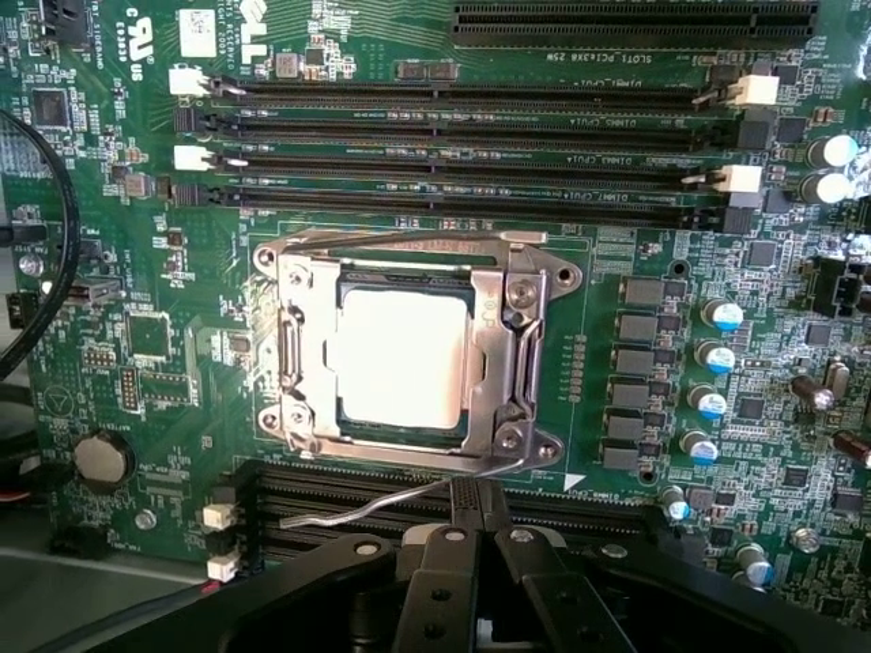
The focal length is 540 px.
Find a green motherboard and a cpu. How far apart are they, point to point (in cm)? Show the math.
Green motherboard: at (138, 245), depth: about 17.8 cm
Cpu: at (402, 359), depth: about 16.5 cm
Difference across the image: about 9.7 cm
Depth difference = 17.8 - 16.5 = 1.3 cm
Distance = sqrt(difference across the image^2 + depth difference^2) = sqrt(9.7^2 + 1.3^2) = 9.8 cm
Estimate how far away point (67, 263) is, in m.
0.160
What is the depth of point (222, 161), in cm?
15.6
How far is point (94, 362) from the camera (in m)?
0.191
